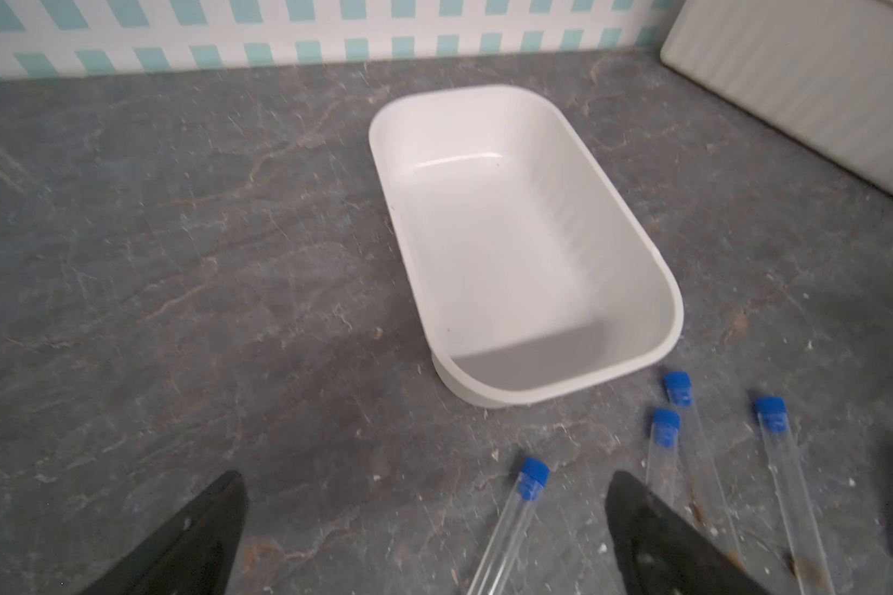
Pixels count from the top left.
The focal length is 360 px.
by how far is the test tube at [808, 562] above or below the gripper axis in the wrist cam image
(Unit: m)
0.145m down

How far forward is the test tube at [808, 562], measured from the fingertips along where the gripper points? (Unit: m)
Around 0.060m

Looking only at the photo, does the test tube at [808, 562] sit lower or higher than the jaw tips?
Lower

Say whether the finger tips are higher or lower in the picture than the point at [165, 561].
Higher

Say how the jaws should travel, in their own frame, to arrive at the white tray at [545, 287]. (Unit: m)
0.100m to the right, 0.043m down and 0.199m forward

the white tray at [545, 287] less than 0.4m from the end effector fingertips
Yes

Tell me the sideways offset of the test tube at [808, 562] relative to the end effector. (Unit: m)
0.230m to the right

